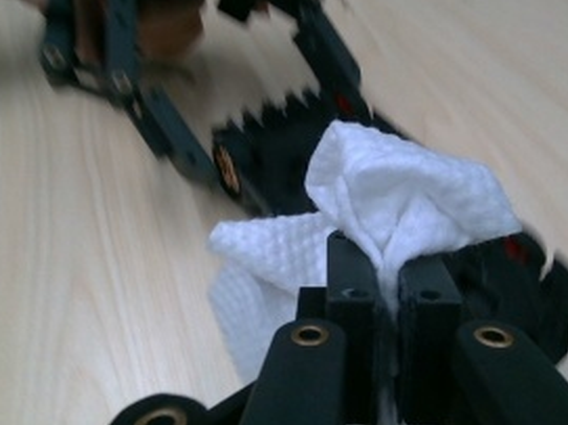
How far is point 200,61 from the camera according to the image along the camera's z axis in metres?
0.291

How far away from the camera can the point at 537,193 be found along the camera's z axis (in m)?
0.193

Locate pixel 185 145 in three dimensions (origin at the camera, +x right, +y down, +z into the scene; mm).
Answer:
(-36, -25, 176)

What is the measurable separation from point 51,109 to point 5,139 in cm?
2.9

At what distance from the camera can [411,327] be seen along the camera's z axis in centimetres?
7.1

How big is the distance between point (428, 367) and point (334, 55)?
16.1cm

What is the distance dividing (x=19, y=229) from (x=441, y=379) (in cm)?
19.9

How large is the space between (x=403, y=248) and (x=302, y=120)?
0.116m

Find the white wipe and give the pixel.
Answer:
(386,202)

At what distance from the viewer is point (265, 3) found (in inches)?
8.24

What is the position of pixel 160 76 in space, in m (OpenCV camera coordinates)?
(-0.073, -0.081, 0.284)

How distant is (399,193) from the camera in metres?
0.092

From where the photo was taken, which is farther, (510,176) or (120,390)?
(510,176)

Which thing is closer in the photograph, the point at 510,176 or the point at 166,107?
the point at 166,107

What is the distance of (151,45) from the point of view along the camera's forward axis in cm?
24.8

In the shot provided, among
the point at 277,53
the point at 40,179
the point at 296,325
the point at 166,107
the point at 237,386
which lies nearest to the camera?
the point at 296,325

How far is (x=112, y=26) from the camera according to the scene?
0.174m

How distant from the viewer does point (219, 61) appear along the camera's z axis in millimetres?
289
